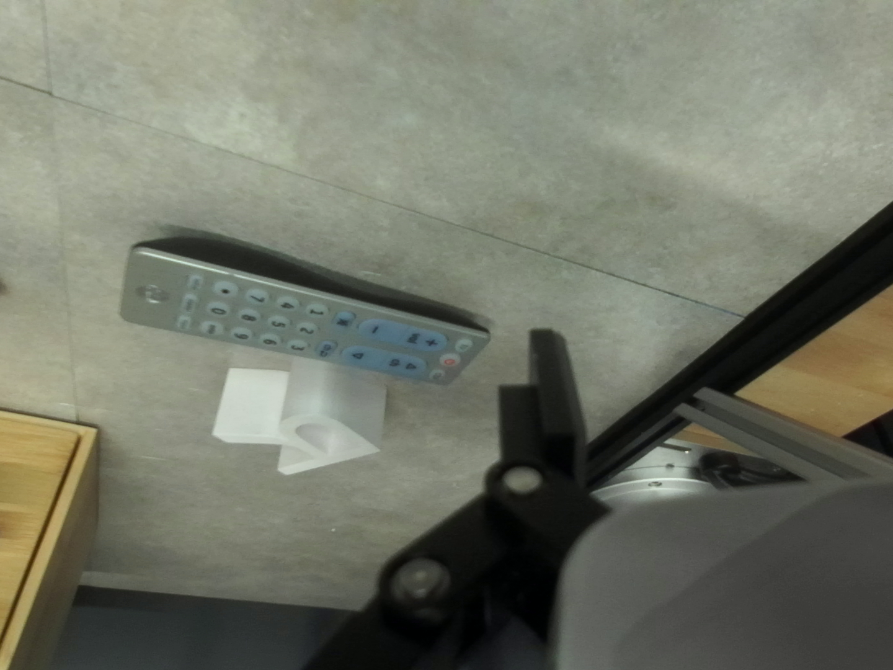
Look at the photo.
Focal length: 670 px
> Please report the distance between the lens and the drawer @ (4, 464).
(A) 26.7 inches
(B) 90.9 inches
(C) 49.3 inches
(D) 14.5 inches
D
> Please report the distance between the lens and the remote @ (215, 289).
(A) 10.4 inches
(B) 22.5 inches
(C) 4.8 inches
A
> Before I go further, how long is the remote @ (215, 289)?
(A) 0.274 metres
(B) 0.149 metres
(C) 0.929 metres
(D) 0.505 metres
B
